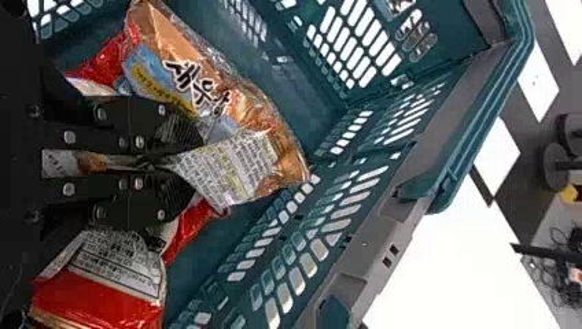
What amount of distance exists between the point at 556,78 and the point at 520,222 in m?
1.073

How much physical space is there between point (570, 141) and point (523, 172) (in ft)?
1.697

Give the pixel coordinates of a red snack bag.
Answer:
(99, 294)

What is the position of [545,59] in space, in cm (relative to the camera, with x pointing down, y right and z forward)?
(-68.7, 168.3, 195.1)

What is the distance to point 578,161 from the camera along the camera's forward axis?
184.8cm

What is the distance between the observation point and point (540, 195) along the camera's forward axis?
1.820 metres

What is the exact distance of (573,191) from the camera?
191.6 centimetres

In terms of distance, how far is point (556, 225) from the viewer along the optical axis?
187.6cm

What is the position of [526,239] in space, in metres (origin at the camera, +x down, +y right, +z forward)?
(0.447, 1.378, 1.727)

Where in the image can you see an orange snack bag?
(212, 103)

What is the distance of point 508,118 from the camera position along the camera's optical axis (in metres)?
1.721

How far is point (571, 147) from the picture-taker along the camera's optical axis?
1.925 meters

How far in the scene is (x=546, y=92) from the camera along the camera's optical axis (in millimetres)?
1937

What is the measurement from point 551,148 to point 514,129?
0.360 meters

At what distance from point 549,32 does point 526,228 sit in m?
1.350

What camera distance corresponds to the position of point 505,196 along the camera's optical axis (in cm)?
166.4
